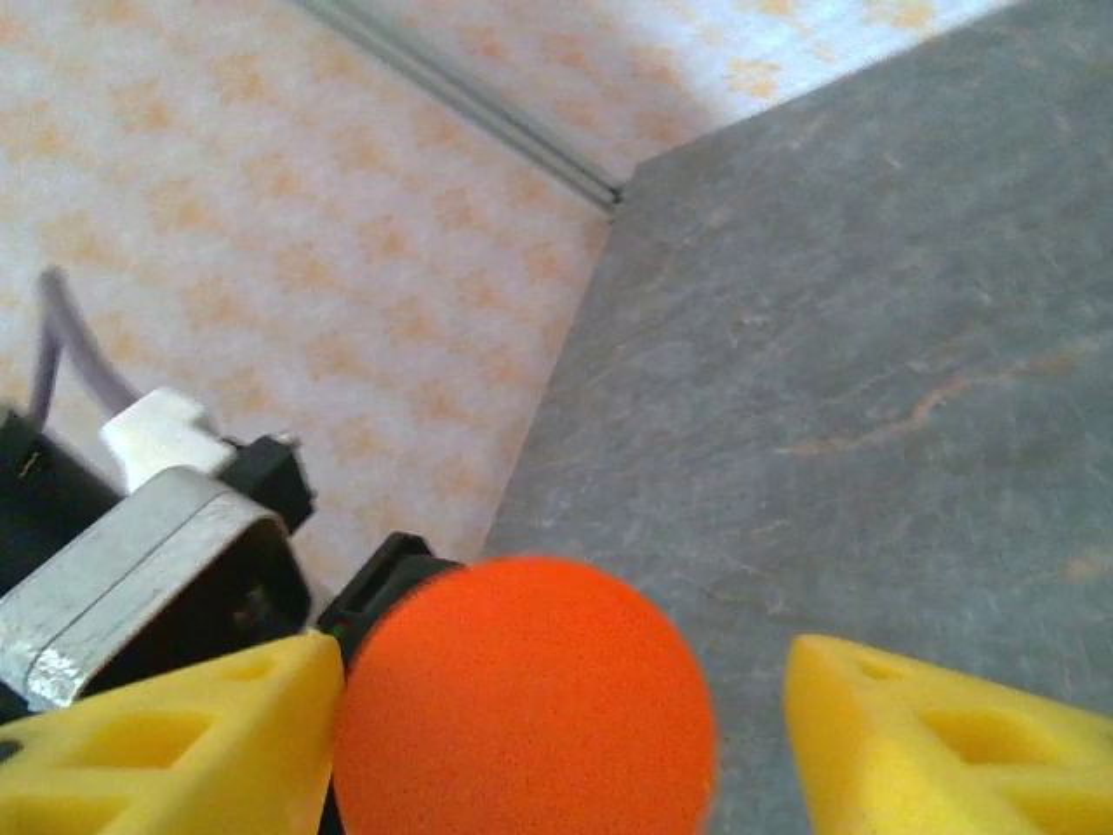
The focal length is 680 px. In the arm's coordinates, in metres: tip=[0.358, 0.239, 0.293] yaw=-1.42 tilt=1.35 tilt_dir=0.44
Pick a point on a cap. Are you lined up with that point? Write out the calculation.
Cap: pixel (522, 696)
Spot straight below the gripper: (585, 673)
Error right in the image ≈ -0.008 m
Error up in the image ≈ -0.003 m
Image right, in the arm's axes = (cos(yaw), sin(yaw)) = (cos(-1.42), sin(-1.42)) = (0.150, -0.989)
Image up, in the arm's axes = (-sin(yaw), cos(yaw)) = (0.989, 0.150)
Move = error right · image right + error up · image up = -0.008 · (0.150, -0.989) + (-0.003) · (0.989, 0.150) = (-0.004, 0.007) m
New position = tip + move = (0.358, 0.239) + (-0.004, 0.007) = (0.354, 0.246) m
Length of the move = √((-0.004)² + 0.007²) = 0.008 m
Lined up (within 0.02 m)? 0.008 < 0.02, so yes
